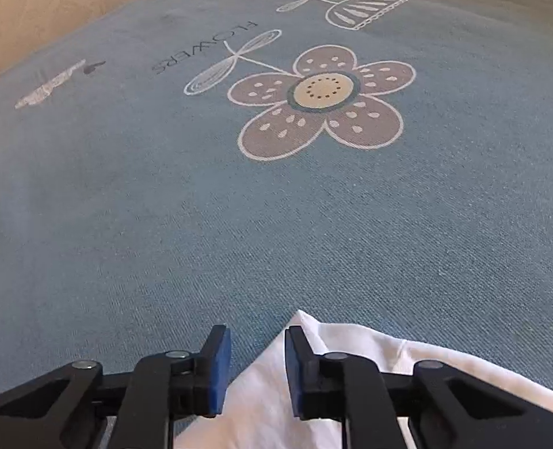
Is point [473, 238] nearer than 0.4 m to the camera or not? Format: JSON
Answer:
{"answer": true}
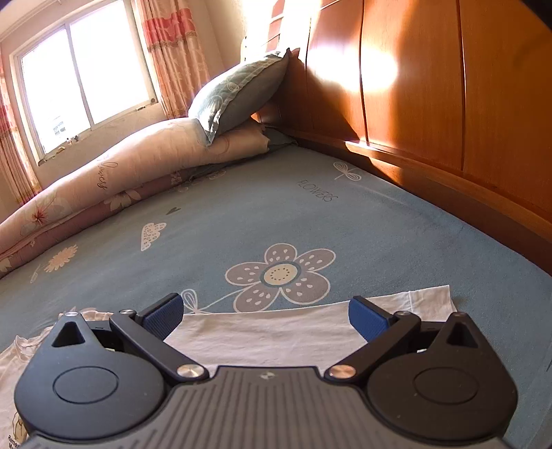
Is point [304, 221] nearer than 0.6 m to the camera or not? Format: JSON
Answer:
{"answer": true}
